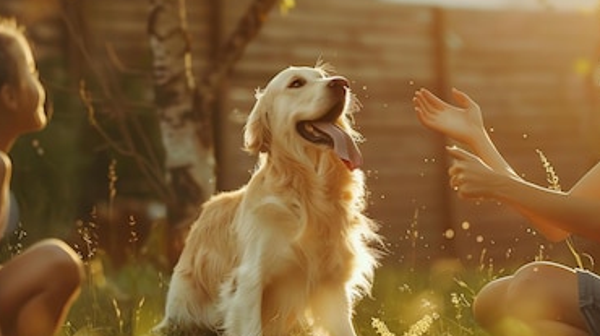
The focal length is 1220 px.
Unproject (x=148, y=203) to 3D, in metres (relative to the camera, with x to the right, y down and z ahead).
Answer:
(-0.98, 0.23, 7.95)

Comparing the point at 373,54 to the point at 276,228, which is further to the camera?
the point at 373,54

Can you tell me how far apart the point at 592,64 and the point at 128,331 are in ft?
17.3

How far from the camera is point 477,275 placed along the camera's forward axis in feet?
20.4

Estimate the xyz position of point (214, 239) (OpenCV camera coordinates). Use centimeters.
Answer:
(-34, 29, 494)

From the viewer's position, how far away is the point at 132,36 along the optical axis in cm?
799

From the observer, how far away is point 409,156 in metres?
9.18

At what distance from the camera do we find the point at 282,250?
4.52 meters

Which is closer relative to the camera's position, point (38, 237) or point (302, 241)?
point (302, 241)

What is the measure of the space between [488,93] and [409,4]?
106 centimetres

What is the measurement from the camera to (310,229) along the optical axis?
4.58m

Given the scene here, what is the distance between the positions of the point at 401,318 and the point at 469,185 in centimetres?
171

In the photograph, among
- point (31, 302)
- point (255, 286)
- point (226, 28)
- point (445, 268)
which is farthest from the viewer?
point (226, 28)

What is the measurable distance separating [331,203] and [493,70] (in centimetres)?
547

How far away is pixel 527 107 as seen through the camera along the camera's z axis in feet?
32.8

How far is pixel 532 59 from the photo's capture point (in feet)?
33.2

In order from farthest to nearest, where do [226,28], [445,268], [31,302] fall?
1. [226,28]
2. [445,268]
3. [31,302]

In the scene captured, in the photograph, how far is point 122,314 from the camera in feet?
16.8

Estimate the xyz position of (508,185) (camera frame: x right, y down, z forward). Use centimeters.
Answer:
(55, 5, 325)

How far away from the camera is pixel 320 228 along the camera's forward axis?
4620 mm

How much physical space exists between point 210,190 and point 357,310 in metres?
1.39

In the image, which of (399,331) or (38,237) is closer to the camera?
(399,331)

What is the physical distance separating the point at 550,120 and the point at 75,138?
169 inches
